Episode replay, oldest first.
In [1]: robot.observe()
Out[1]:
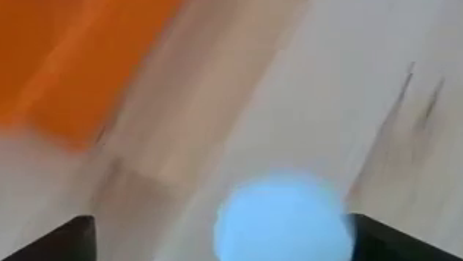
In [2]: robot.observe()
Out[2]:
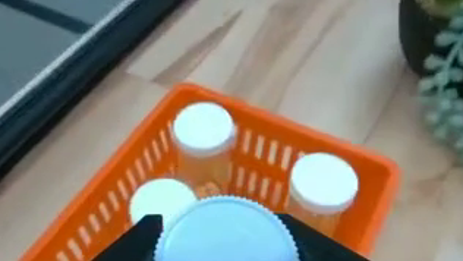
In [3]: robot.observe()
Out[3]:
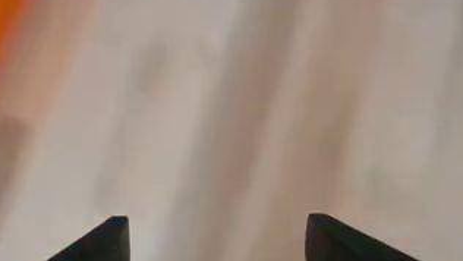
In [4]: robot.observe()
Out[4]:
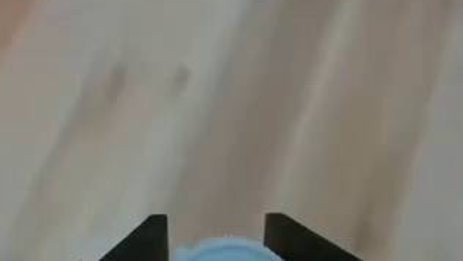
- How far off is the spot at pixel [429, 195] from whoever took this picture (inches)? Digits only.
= 7.0
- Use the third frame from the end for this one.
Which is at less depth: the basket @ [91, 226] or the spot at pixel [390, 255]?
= basket @ [91, 226]
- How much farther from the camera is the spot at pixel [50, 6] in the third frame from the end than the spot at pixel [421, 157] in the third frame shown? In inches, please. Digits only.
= 57.1
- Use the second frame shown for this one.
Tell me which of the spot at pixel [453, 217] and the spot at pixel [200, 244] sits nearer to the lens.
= spot at pixel [200, 244]
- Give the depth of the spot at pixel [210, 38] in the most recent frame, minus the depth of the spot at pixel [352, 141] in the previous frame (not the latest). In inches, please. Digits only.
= -2.7
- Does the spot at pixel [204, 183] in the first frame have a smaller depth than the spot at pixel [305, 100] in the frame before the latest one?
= yes
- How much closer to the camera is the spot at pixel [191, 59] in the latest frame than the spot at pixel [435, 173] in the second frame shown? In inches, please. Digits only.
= 3.0
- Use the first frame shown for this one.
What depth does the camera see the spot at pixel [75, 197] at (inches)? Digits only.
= 6.1
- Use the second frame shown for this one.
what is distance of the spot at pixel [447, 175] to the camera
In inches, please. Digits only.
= 10.9
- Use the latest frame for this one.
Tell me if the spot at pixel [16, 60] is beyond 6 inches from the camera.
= yes
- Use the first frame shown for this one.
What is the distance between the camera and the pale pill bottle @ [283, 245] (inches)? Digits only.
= 3.4
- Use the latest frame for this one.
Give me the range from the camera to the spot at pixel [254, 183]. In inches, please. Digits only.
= 7.1
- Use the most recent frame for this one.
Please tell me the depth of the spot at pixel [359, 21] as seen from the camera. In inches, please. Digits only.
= 8.2
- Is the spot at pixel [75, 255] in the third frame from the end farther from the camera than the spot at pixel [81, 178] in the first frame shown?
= yes
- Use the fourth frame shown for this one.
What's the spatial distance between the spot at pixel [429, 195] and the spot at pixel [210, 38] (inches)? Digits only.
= 4.1
